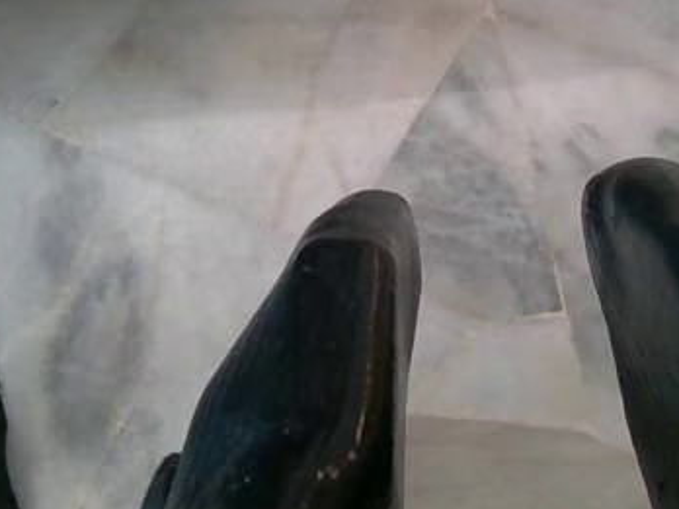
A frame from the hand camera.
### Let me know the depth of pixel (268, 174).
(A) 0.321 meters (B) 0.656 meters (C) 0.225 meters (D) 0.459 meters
(B)

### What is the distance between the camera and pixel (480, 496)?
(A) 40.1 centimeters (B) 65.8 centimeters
(B)

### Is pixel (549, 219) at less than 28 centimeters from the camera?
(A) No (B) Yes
(A)

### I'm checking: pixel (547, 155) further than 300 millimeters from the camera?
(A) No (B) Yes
(B)

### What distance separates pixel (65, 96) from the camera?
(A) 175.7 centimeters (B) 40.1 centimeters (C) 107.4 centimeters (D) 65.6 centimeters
(D)

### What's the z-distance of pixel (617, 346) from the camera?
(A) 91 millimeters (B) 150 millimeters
(A)

